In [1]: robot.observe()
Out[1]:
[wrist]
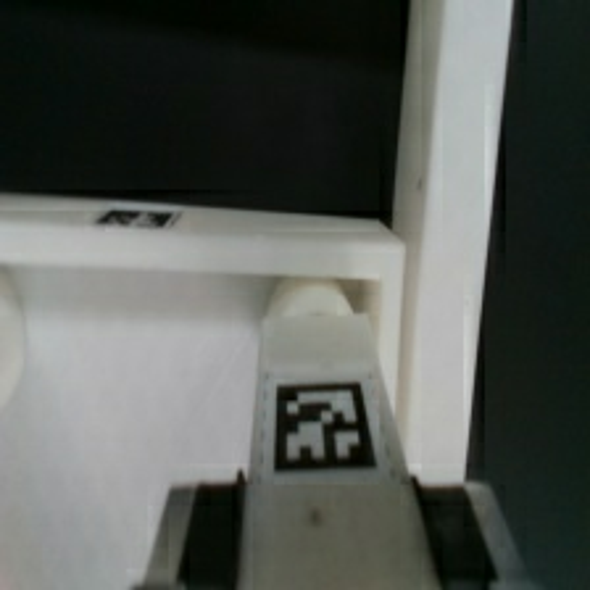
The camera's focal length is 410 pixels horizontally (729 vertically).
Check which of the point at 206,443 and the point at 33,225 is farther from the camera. point at 206,443
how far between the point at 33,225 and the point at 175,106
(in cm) 4.8
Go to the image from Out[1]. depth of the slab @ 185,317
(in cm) 14.6
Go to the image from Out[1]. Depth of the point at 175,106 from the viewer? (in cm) 13.9
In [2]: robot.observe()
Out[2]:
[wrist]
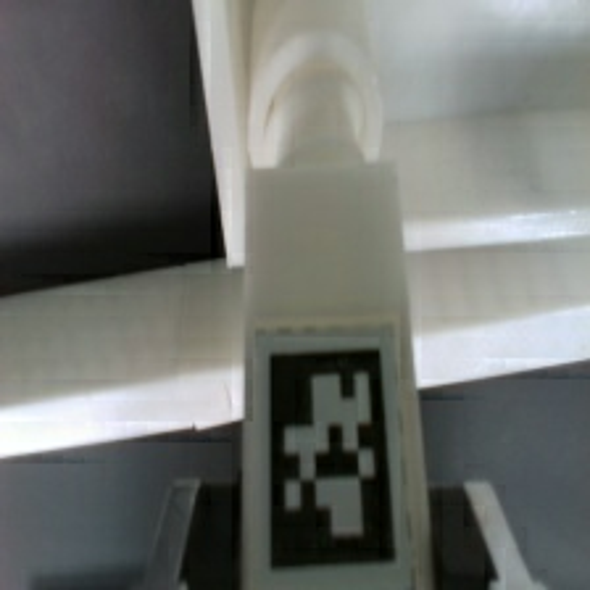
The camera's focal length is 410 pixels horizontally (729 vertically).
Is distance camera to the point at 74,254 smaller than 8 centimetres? no
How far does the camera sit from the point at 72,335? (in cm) 15.7
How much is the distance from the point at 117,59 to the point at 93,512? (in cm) 19.9
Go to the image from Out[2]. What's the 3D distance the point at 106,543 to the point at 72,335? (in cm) 16.5
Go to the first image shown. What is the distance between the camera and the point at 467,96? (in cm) 11.9
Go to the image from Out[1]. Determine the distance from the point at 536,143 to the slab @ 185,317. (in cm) 13.1
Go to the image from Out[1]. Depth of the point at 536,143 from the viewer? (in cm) 15.2
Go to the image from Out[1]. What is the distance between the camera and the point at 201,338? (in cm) 14.8
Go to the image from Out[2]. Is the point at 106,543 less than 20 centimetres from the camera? no
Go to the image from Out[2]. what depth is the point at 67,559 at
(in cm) 29.7
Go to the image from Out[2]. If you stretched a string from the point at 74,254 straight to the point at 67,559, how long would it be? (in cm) 19.8
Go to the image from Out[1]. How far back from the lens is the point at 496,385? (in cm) 16.4
